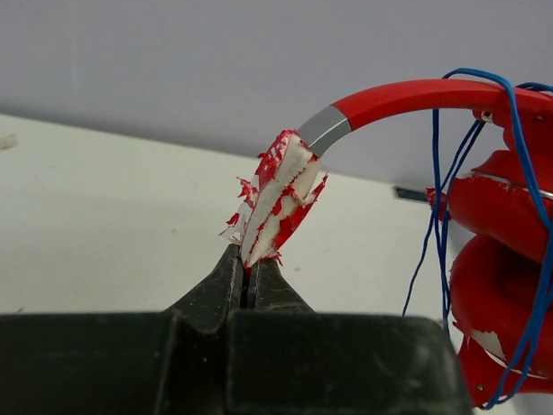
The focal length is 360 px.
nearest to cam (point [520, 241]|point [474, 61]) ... Point [520, 241].
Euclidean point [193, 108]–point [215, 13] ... 16.1 centimetres.
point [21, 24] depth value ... 41.7 centimetres.
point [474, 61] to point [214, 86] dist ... 39.2 centimetres.
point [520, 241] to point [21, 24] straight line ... 54.1 centimetres.
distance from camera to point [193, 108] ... 56.1 centimetres.
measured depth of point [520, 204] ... 12.7 centimetres.
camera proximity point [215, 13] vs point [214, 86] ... Point [215, 13].
